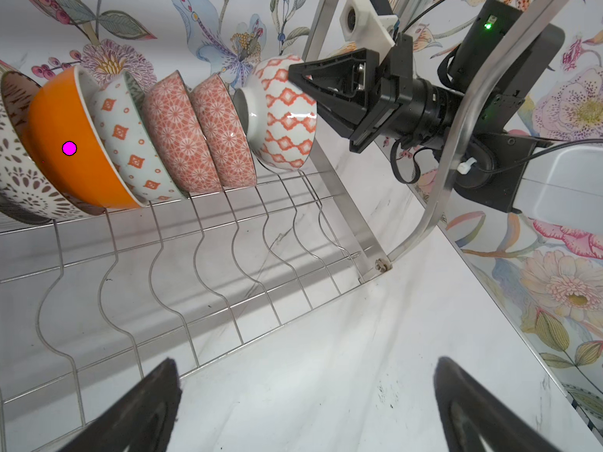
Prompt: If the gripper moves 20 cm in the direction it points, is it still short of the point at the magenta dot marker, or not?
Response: no

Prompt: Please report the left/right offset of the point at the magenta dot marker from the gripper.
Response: left by 15.2 cm

